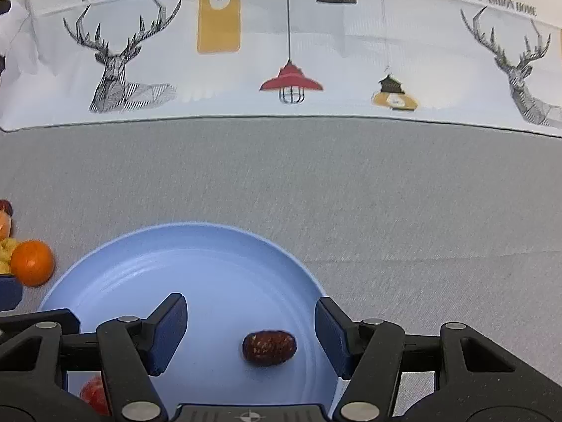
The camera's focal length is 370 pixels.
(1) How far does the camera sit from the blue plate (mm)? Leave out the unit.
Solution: 258
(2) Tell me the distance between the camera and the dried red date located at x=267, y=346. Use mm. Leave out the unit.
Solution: 210
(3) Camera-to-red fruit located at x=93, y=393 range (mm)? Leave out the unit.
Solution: 168
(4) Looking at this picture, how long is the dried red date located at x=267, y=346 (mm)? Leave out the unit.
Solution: 32
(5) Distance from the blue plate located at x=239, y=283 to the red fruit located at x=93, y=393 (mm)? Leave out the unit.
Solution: 126
